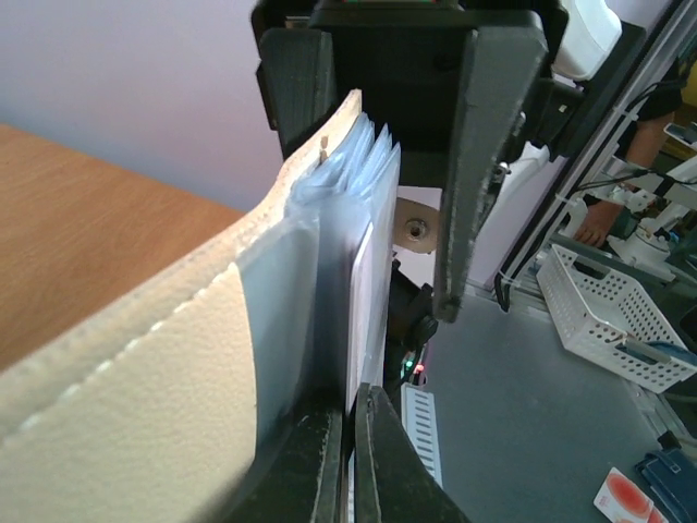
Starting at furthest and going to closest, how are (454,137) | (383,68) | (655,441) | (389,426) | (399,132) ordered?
(655,441) > (399,132) > (383,68) > (454,137) > (389,426)

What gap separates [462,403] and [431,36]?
525mm

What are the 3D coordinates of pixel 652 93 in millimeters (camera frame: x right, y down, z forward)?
(448, -240, 615)

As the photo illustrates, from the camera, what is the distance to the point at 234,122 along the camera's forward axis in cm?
71.7

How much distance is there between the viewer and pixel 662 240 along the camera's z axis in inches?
48.19

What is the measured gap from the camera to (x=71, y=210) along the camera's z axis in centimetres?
60.5

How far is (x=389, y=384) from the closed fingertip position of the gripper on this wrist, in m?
0.462

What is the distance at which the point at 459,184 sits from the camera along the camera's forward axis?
0.108 metres

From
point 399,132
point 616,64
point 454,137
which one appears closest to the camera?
point 454,137

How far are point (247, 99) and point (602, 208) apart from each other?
1076 millimetres

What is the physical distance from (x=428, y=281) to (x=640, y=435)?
17.93 inches

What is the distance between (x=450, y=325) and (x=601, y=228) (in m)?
0.856

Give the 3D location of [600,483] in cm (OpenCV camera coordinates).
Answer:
(32.2, 28.3, 53.1)

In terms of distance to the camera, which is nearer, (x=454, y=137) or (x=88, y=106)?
(x=454, y=137)

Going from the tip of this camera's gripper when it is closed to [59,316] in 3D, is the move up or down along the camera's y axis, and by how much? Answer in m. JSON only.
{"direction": "down", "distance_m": 0.029}

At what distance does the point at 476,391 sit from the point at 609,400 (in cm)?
26.4

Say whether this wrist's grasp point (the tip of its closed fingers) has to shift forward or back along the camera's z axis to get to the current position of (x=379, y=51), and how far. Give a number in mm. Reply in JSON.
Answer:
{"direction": "forward", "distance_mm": 35}

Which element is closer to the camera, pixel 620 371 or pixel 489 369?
pixel 489 369

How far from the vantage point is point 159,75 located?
0.690m

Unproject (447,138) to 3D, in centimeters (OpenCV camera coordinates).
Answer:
(3.7, -4.4, 15.5)

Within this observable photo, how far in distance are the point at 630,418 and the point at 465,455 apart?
13.83 inches

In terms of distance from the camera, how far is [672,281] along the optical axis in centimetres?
122.9

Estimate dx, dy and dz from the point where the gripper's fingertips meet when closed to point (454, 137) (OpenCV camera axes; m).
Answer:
(0.028, -0.065, 0.016)

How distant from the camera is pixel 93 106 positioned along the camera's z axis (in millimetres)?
723

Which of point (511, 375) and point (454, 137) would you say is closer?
point (454, 137)

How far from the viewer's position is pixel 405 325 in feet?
1.554

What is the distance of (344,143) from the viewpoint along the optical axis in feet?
0.350
